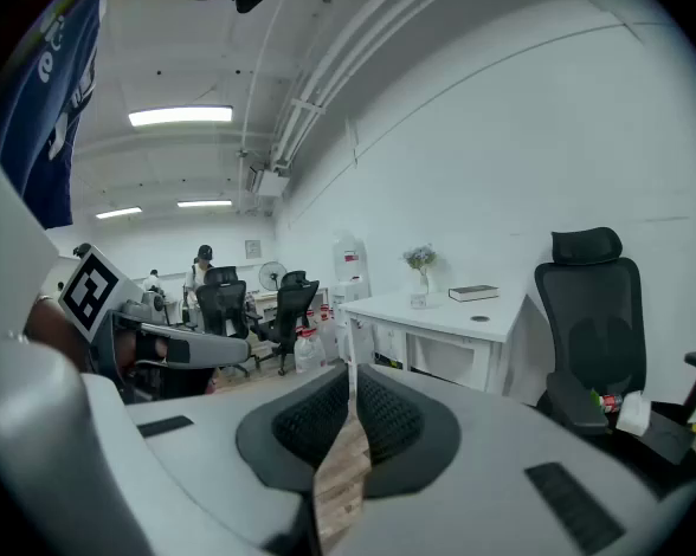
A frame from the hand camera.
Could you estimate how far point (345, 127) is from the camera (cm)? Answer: 189
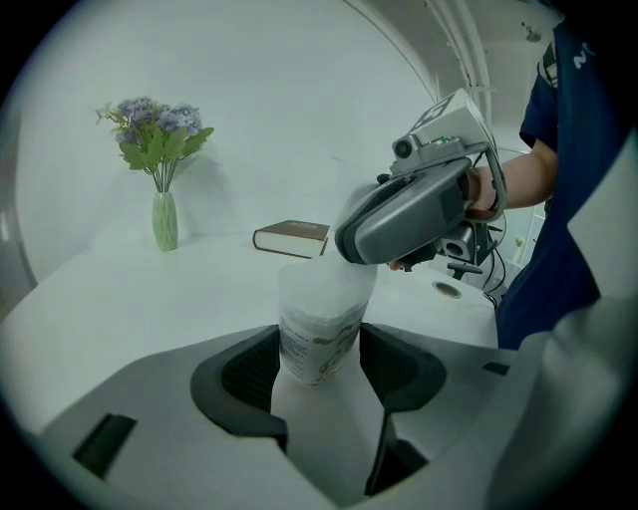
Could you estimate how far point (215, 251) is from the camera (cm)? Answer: 30
